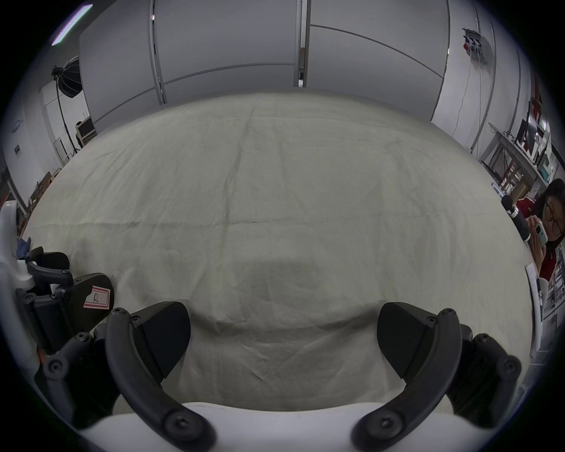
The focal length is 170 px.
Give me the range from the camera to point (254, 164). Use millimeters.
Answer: 155
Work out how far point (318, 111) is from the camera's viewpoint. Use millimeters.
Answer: 262
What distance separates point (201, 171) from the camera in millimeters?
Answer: 151
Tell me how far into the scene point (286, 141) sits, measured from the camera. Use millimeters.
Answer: 172
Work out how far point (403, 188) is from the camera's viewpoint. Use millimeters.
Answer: 147
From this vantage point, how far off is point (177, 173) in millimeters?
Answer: 150
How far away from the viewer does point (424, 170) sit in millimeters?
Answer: 165
